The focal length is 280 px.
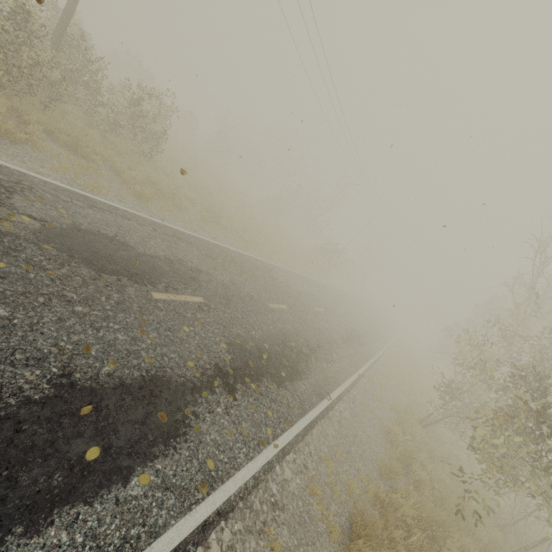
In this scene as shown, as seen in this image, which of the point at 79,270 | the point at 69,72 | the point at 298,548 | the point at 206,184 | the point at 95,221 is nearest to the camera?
the point at 298,548

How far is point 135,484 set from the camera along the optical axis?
3.09 metres

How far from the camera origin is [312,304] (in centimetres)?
1487

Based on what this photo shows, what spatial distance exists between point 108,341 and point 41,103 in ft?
31.3

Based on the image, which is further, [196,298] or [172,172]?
[172,172]

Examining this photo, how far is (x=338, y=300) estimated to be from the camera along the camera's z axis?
71.8 ft

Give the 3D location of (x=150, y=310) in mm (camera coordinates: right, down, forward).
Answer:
(-2391, 665, 5258)

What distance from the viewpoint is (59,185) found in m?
6.47

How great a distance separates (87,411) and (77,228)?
390 cm

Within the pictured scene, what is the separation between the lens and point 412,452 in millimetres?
8680

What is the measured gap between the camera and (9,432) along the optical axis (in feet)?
8.62

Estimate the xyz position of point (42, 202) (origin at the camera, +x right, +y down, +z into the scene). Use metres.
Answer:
(-4.63, -1.46, 5.47)

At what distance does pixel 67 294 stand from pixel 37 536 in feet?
9.60

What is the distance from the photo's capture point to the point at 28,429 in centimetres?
274

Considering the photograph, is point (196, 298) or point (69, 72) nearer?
point (196, 298)

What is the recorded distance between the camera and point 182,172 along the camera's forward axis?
2637 mm

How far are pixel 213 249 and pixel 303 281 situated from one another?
28.2 ft

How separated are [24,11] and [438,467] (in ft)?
63.2

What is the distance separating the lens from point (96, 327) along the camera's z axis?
414cm

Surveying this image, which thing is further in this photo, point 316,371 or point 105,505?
point 316,371

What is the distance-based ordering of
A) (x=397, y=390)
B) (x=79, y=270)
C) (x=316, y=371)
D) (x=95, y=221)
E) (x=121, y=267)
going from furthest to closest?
(x=397, y=390)
(x=316, y=371)
(x=95, y=221)
(x=121, y=267)
(x=79, y=270)
